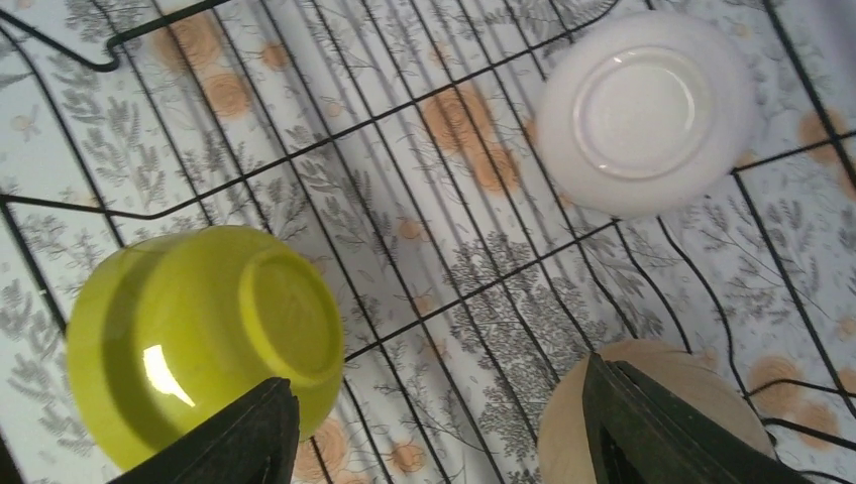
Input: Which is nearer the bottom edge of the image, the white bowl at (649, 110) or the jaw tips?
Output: The jaw tips are nearer the bottom of the image than the white bowl at (649, 110).
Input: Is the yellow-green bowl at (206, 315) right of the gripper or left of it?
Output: For the yellow-green bowl at (206, 315), it's left.
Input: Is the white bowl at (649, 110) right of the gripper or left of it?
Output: For the white bowl at (649, 110), it's right.
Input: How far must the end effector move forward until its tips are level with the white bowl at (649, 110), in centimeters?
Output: About 13.8 centimeters.
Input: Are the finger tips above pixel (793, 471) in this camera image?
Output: Yes.
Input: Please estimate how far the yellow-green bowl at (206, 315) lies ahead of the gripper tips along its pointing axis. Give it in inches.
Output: 1.8 inches along the approach axis.
